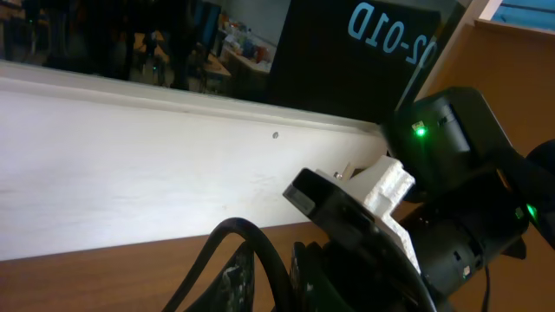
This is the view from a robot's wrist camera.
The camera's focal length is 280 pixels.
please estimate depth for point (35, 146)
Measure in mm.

Approx. 475 mm.

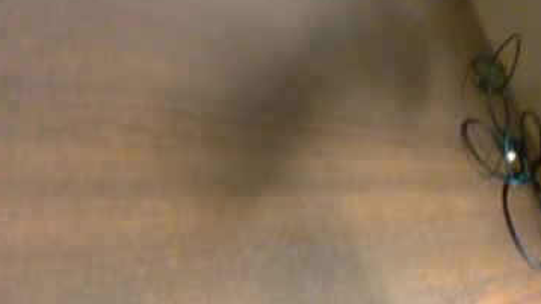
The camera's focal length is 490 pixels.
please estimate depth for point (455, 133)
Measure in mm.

Approx. 763 mm.

